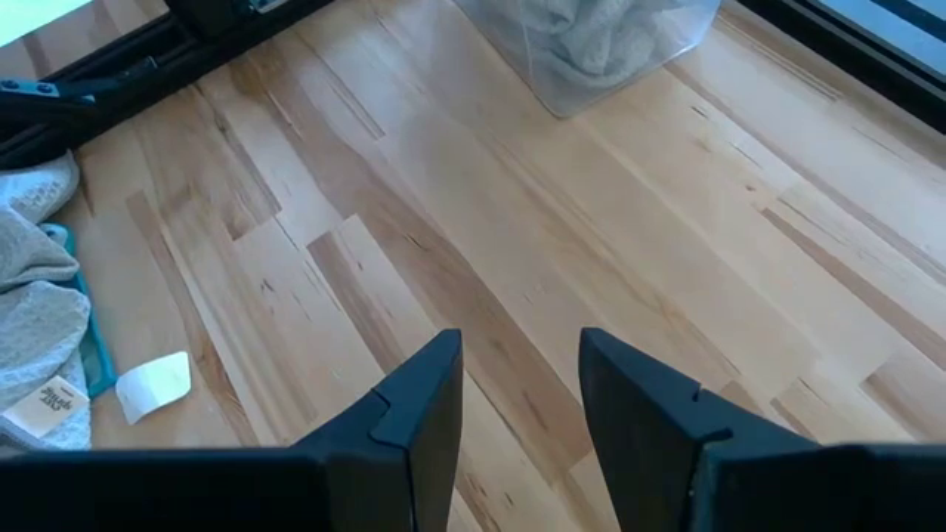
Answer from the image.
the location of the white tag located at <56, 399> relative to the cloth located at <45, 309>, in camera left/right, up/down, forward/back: 2.4 centimetres right, 5.4 centimetres down and 1.8 centimetres back
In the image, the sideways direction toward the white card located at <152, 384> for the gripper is left.
